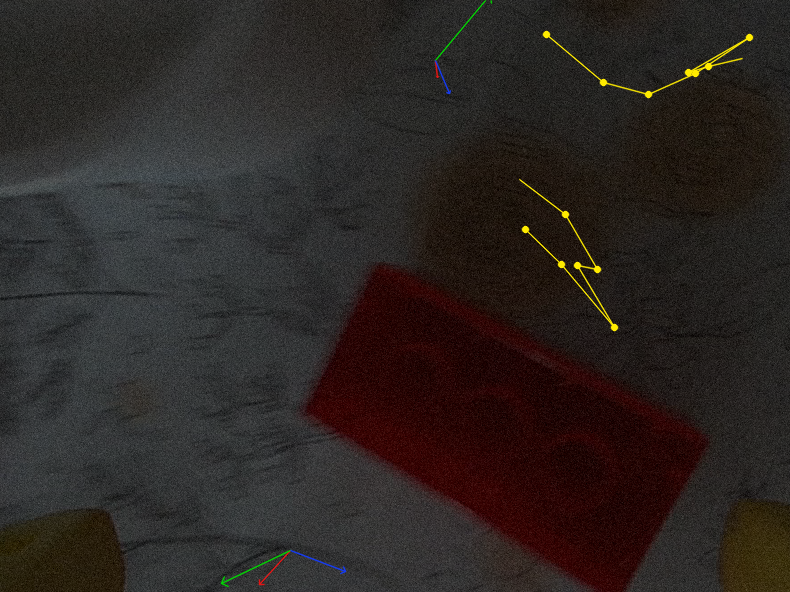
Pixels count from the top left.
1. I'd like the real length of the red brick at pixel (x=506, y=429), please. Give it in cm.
A ruler laid along the red brick at pixel (x=506, y=429) would read about 6 cm.
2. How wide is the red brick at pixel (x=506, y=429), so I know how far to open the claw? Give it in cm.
The red brick at pixel (x=506, y=429) measures 3 cm across.
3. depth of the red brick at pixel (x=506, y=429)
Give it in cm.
Seen from the camera, the red brick at pixel (x=506, y=429) lies at a depth of 12 cm.
